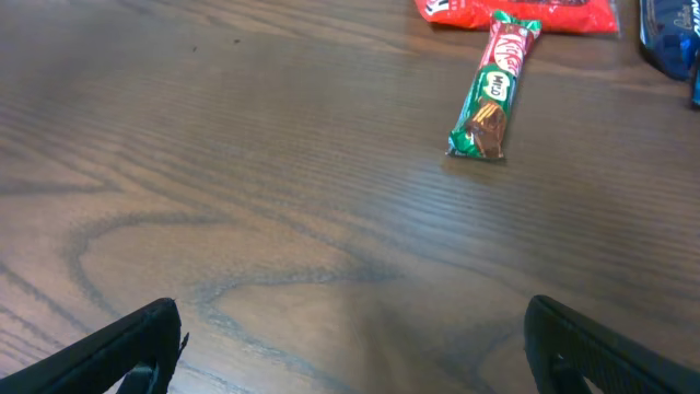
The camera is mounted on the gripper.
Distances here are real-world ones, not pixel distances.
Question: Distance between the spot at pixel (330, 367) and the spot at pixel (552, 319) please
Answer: Roughly 0.120 m.

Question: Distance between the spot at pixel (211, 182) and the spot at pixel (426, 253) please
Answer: Roughly 0.145 m.

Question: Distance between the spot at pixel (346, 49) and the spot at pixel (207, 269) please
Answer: Roughly 0.204 m.

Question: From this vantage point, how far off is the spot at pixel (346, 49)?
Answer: Looks like 0.295 m.

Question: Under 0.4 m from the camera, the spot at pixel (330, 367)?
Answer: yes

